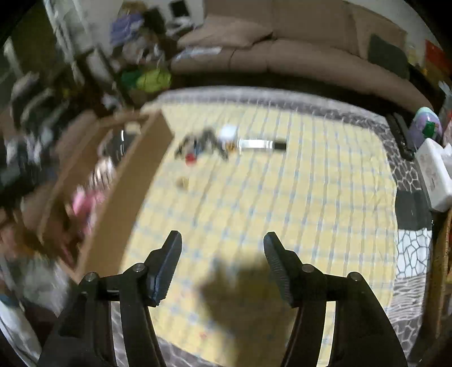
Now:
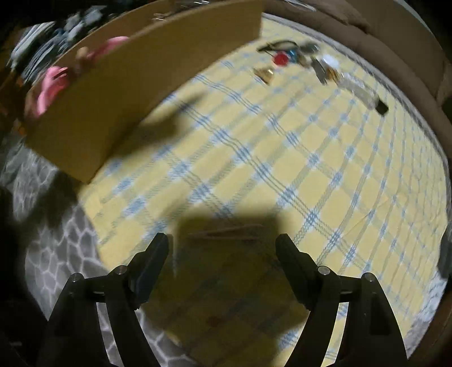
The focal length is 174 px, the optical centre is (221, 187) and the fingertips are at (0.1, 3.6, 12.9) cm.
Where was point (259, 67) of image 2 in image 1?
[177, 178]
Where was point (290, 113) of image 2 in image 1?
[203, 208]
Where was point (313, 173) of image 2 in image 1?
[226, 242]
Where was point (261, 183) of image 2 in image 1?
[198, 261]
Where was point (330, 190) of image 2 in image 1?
[239, 247]
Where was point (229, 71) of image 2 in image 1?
[161, 191]
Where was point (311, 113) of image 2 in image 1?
[218, 198]
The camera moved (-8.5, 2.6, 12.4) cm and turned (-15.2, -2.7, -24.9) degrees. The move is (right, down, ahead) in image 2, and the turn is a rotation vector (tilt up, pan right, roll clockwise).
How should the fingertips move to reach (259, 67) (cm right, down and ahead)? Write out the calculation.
Same point in image 1: (177, 178)
Lens distortion: too large to triangulate
Depth by eye ≈ 19.1 cm
Right of the camera ≈ 5.1 cm
Down from the camera ≈ -16.3 cm
Offset = (right, down, depth) - fingertips = (5.1, -16.3, 19.1) - (0.1, 3.6, 12.9) = (5.0, -19.9, 6.2) cm
Between the fingers? no
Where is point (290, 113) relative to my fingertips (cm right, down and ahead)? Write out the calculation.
Same point in image 1: (203, 208)
Lens distortion: too large to triangulate
Depth by eye ≈ 16.2 cm
Right of the camera ≈ 7.2 cm
Down from the camera ≈ -7.9 cm
Offset = (right, down, depth) - fingertips = (7.2, -7.9, 16.2) - (0.1, 3.6, 12.9) = (7.1, -11.5, 3.3) cm
Between the fingers? no
